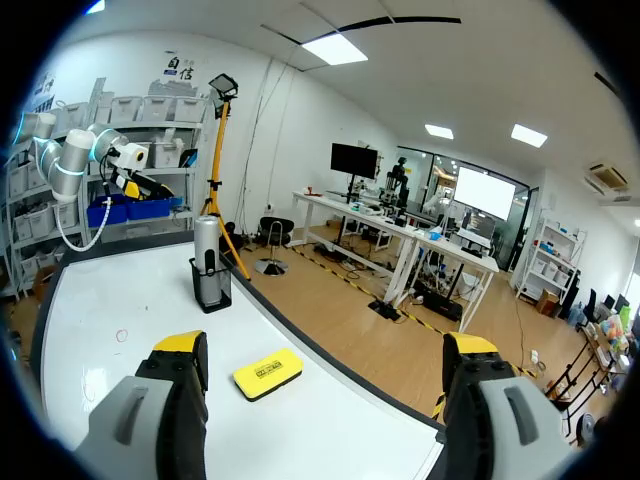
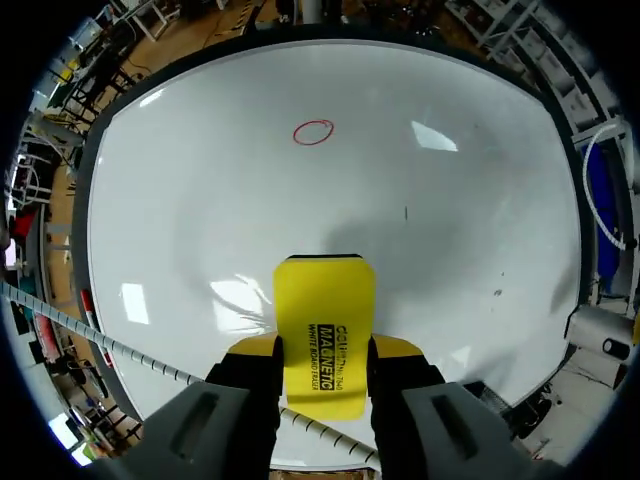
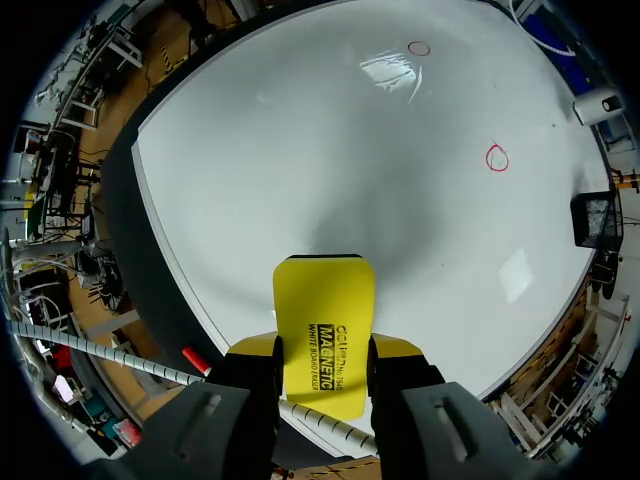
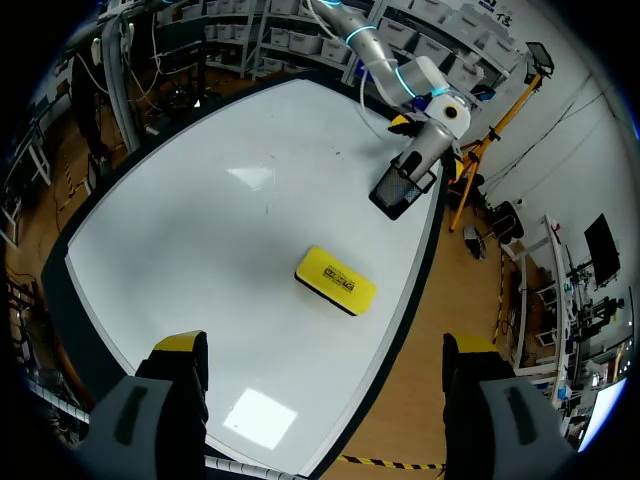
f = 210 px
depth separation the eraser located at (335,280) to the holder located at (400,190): 0.06 m.
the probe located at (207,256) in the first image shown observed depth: 0.35 m.
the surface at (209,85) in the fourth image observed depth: 1.67 m.
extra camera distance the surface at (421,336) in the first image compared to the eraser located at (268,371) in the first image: 1.27 m.
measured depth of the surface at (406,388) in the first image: 1.03 m.
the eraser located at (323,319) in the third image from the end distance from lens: 0.09 m.
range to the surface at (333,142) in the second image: 0.17 m.
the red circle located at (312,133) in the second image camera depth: 0.17 m.
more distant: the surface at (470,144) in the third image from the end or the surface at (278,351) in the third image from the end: The surface at (470,144) in the third image from the end.
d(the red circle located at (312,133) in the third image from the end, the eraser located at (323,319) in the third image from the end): 0.16 m.
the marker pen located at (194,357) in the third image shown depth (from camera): 0.19 m.
